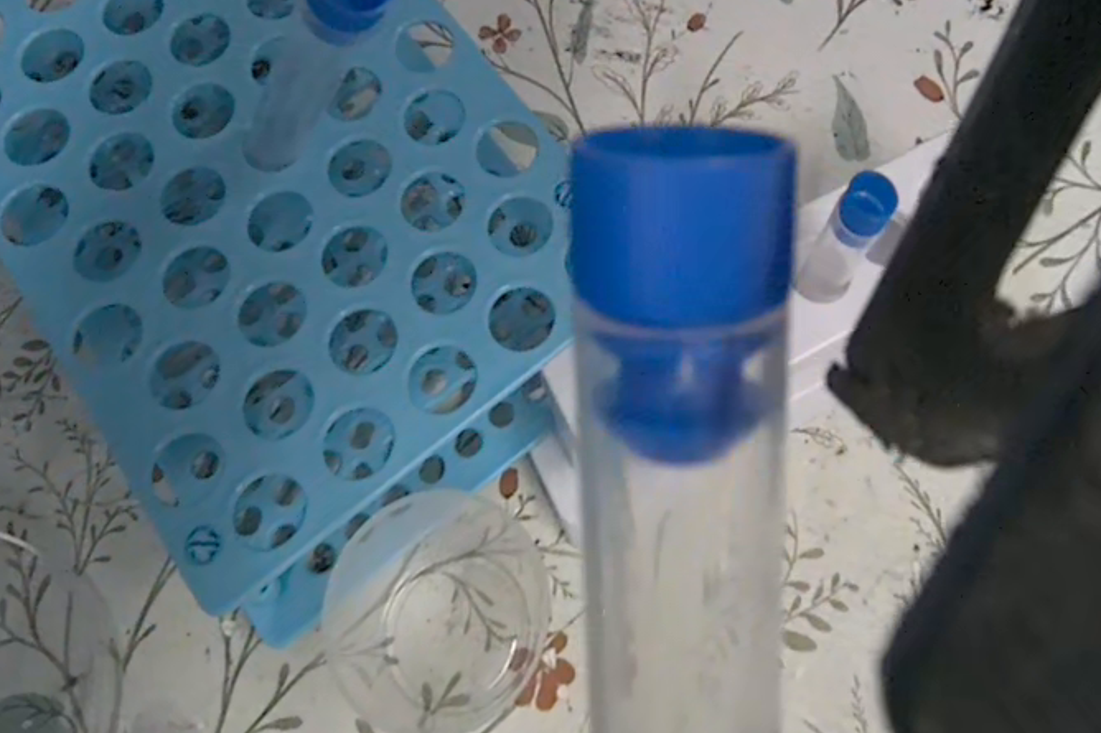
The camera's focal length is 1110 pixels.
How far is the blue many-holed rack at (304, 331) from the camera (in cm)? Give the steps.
Physical span ≈ 12.7 cm
Opposite edges: (45, 331), (495, 72)
Span in pixels = √((495 − 45)² + (331 − 72)²) = 519 px
Distance from the camera = focal length × physical span / span in pixels = 1110 × 12.7 / 519 = 27.2 cm
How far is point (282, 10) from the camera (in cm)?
31.5
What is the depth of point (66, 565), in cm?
30.6
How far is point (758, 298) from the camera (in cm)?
7.1
